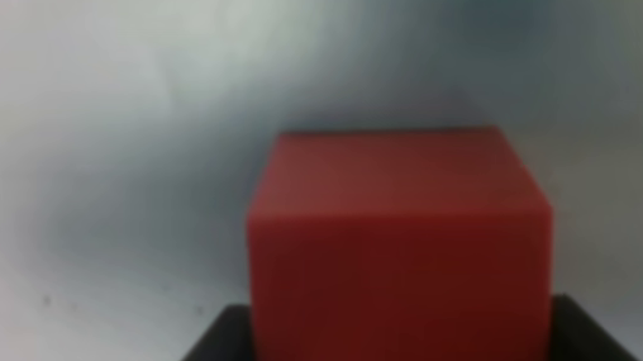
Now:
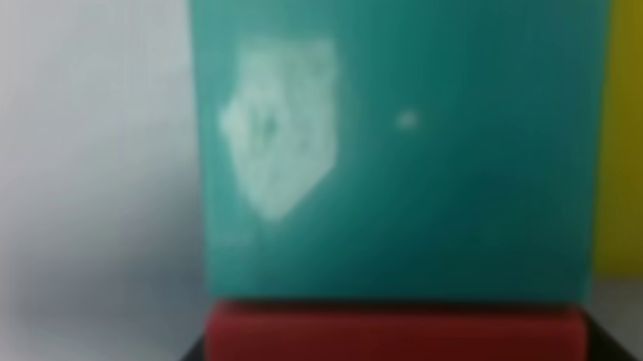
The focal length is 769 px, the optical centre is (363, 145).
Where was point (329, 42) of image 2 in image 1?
out of view
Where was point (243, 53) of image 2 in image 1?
out of view
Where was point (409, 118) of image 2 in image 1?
out of view
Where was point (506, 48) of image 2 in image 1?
out of view
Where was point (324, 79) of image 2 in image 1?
out of view
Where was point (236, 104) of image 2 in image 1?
out of view
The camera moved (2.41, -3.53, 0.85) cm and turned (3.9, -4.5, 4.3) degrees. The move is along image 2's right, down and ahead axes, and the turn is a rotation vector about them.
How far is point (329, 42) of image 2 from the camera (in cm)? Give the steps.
Match in image 1: out of view, so can't triangulate
Estimated depth ≈ 8.5 cm
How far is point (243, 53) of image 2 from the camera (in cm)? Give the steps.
Match in image 1: out of view, so can't triangulate
Estimated depth ≈ 8.5 cm
